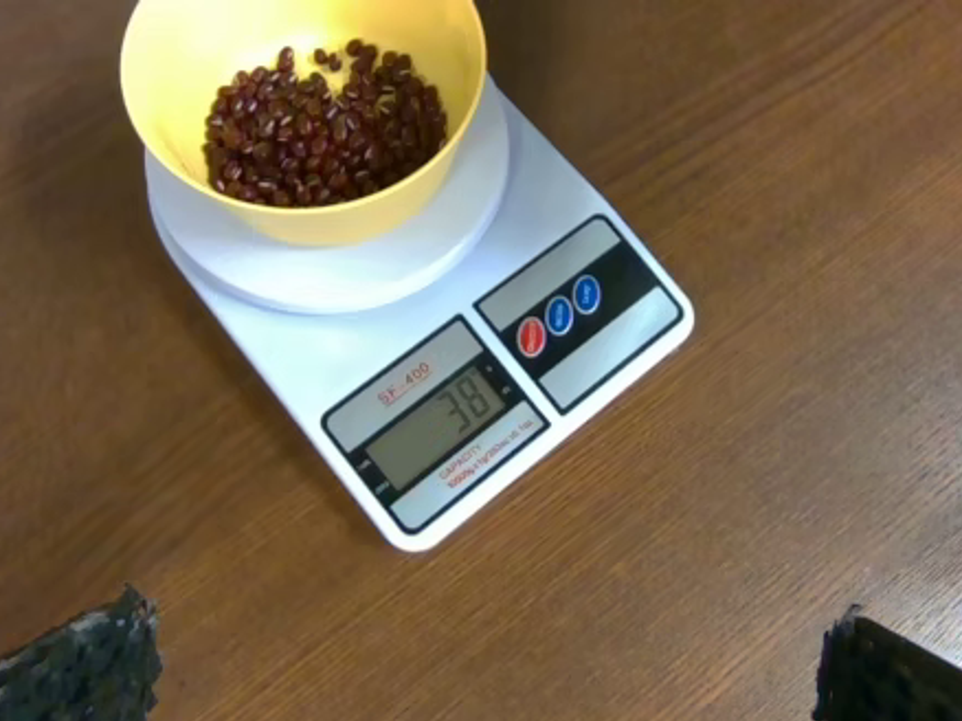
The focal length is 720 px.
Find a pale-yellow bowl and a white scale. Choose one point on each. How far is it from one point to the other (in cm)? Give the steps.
Pale-yellow bowl: at (198, 40), depth: about 25.7 cm
White scale: at (442, 341), depth: about 27.5 cm
Gap across the image: about 13.9 cm
Depth gap = 27.5 - 25.7 = 1.8 cm
Straight-line distance = sqrt(gap across the image^2 + depth gap^2) = sqrt(13.9^2 + 1.8^2) = 14.0 cm
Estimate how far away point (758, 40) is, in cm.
35.1
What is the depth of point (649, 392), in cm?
29.6
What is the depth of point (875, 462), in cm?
29.2
